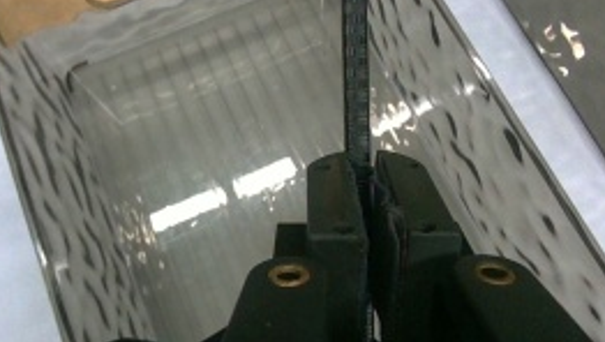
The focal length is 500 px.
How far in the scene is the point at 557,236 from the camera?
163 millimetres

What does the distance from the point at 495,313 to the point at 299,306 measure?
0.026 m

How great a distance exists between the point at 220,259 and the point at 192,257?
1.3 cm

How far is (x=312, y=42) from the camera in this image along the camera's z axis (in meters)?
0.257

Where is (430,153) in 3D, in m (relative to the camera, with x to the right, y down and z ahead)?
(0.060, -0.008, 0.235)

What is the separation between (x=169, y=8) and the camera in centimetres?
25.1

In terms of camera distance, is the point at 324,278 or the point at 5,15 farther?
the point at 5,15

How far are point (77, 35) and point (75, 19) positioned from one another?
11 millimetres

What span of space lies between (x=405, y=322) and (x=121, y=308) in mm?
145

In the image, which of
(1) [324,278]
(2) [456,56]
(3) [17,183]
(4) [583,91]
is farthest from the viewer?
(4) [583,91]

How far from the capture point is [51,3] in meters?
0.221

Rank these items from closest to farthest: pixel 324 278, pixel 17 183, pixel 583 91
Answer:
pixel 324 278 < pixel 17 183 < pixel 583 91

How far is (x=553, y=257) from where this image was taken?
0.560 ft

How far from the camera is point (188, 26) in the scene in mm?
264

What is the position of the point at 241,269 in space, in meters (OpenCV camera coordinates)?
(-0.027, 0.044, 0.223)

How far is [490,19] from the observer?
262 millimetres

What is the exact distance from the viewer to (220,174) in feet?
0.778

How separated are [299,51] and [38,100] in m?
0.121

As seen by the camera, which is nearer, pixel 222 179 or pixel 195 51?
pixel 222 179

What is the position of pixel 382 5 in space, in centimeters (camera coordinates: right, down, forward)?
(3.5, -7.3, 22.2)

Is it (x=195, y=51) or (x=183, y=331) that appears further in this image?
(x=195, y=51)

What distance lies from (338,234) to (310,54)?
0.617 ft

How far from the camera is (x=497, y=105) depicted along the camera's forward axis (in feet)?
0.542
